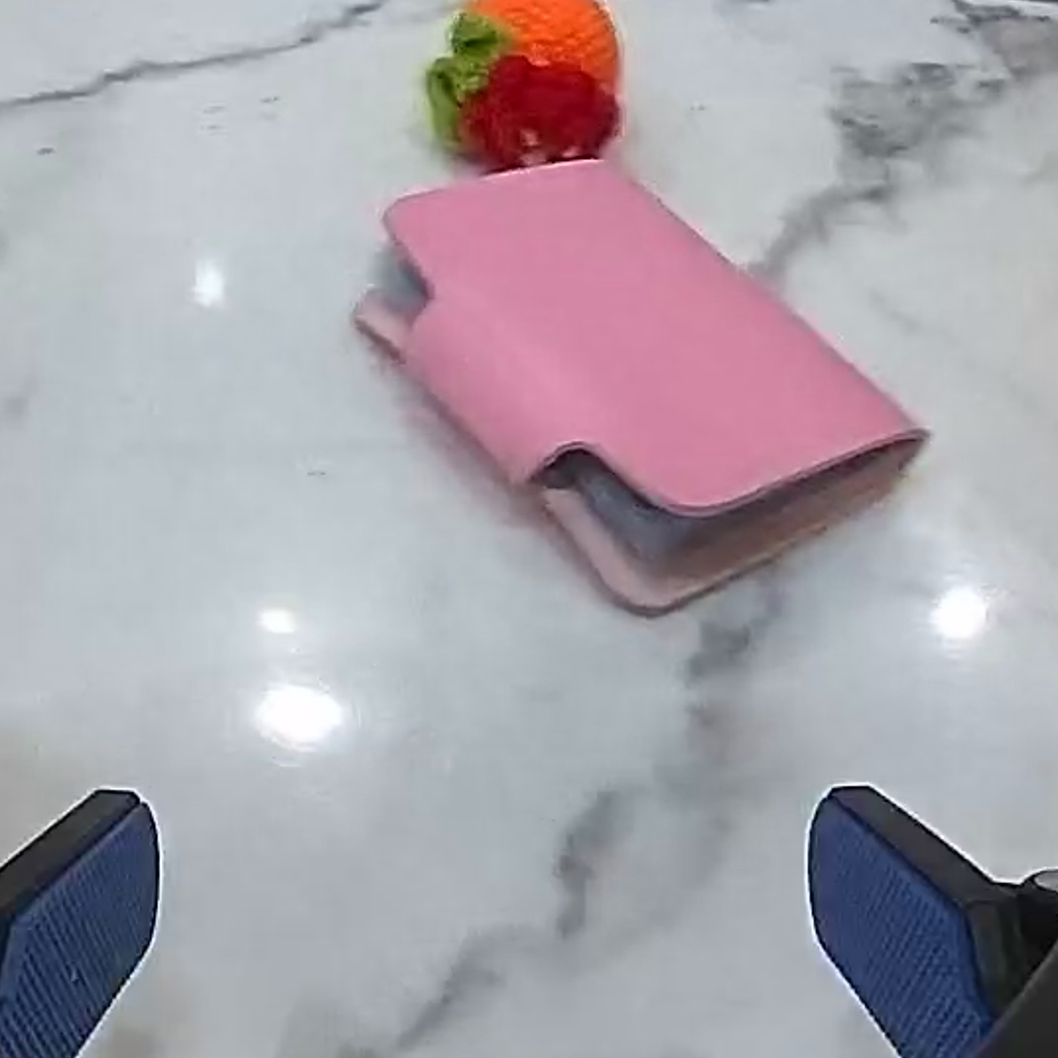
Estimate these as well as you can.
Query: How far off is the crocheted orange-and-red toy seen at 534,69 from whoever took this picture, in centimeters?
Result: about 32.2 cm
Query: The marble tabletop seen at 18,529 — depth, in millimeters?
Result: about 251 mm
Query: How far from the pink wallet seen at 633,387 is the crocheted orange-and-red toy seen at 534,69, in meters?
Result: about 0.097 m
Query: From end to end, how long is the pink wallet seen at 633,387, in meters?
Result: about 0.102 m
